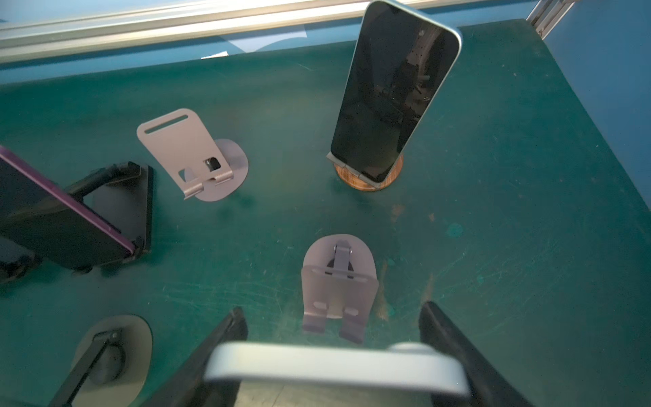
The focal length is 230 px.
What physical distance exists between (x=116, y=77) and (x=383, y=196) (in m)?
0.468

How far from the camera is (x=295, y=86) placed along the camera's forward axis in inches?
13.96

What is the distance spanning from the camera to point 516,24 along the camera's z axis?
38.3 centimetres

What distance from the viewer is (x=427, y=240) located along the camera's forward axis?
0.268 metres

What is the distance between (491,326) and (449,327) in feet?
0.732

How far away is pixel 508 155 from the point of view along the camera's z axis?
30.1cm

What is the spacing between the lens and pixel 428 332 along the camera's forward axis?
8.7 centimetres

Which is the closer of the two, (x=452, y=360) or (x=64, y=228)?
(x=452, y=360)

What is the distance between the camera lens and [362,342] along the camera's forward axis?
0.231 metres

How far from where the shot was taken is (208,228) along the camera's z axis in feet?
0.927

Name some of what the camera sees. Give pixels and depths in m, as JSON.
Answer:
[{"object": "phone", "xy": [335, 366], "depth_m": 0.059}]

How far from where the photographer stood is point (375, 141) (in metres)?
0.223

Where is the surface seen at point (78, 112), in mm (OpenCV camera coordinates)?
(-389, -110, 355)

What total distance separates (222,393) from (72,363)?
0.307 m

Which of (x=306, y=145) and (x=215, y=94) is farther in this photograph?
(x=215, y=94)

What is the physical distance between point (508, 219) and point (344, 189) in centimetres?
19.8

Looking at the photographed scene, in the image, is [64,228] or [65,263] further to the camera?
[65,263]

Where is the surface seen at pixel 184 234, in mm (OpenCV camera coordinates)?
(-176, 53, 281)
